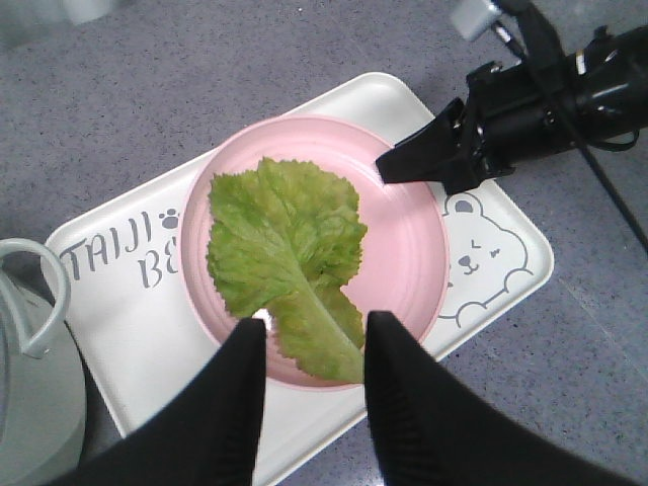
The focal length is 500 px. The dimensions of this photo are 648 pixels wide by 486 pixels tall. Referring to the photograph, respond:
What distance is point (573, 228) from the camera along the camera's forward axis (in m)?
0.461

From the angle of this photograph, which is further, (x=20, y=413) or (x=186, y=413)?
(x=20, y=413)

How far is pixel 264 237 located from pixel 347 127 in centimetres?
19.9

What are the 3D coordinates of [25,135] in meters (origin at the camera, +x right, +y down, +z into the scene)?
(-0.262, -0.081, 0.462)

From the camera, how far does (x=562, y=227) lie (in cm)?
46.1

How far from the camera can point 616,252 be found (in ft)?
1.490

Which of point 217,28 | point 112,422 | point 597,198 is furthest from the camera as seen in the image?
point 217,28

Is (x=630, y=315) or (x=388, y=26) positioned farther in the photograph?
(x=388, y=26)

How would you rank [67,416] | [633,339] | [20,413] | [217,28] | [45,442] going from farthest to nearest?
[217,28] → [633,339] → [67,416] → [45,442] → [20,413]

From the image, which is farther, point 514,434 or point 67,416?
point 67,416

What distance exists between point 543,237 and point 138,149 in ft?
1.222

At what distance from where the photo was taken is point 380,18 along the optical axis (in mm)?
557

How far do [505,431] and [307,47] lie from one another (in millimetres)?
511

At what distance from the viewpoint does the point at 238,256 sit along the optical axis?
252 millimetres

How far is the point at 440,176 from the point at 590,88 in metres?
0.106

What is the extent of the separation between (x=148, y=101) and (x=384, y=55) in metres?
0.249

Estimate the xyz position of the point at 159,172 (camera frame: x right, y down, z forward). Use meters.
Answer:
(-0.138, -0.046, 0.456)

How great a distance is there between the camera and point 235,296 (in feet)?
1.259

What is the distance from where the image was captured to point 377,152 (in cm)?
43.2

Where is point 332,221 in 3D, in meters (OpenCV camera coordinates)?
(0.012, -0.001, 0.269)

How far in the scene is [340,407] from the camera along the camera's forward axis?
377 mm

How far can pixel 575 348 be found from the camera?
414mm

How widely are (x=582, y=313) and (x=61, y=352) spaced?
1.328ft
